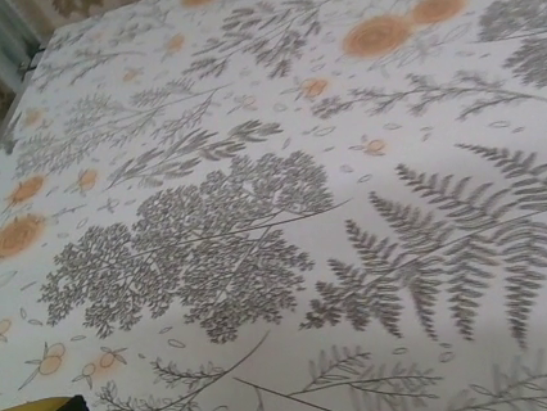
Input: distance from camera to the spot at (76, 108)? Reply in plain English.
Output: Seen from the camera, the spot at (76, 108) lies at a depth of 37.6 centimeters.
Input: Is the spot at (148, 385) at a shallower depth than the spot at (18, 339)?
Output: yep
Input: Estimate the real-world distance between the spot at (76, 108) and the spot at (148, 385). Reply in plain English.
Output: Measured in 3D, the distance from the spot at (76, 108) to the spot at (148, 385) is 23.8 centimeters.
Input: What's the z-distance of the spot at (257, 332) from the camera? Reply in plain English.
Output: The spot at (257, 332) has a depth from the camera of 20.5 centimeters.
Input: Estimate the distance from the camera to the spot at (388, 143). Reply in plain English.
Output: The estimated depth of the spot at (388, 143) from the camera is 24.5 centimeters.
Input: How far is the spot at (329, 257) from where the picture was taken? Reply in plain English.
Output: The spot at (329, 257) is at a depth of 21.5 centimeters.
